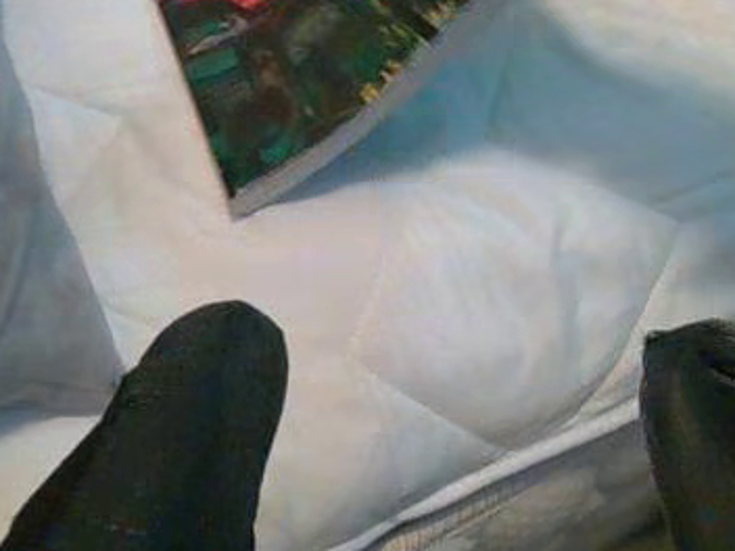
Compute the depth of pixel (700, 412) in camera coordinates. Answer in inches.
3.4 in
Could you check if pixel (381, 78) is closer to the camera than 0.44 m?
yes
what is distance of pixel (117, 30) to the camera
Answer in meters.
0.391 m
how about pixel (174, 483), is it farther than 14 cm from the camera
no
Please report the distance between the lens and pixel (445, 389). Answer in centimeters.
33.1 cm
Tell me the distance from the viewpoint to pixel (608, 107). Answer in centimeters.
37.9 cm
